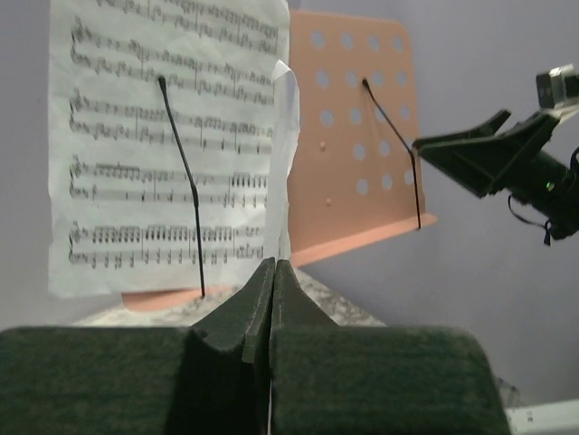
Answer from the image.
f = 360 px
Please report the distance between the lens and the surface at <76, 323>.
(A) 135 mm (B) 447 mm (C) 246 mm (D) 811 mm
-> D
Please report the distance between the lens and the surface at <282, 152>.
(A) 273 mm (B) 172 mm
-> B
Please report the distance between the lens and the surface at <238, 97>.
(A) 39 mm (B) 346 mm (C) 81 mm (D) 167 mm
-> B
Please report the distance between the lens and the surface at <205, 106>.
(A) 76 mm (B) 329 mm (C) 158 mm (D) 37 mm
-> B
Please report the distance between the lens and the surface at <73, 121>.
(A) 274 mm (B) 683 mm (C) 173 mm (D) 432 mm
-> A
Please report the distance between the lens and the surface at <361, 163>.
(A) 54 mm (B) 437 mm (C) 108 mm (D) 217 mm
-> B
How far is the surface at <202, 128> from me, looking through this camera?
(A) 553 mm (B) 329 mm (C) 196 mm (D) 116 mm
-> B
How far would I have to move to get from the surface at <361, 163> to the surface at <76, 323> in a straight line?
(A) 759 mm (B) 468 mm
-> A
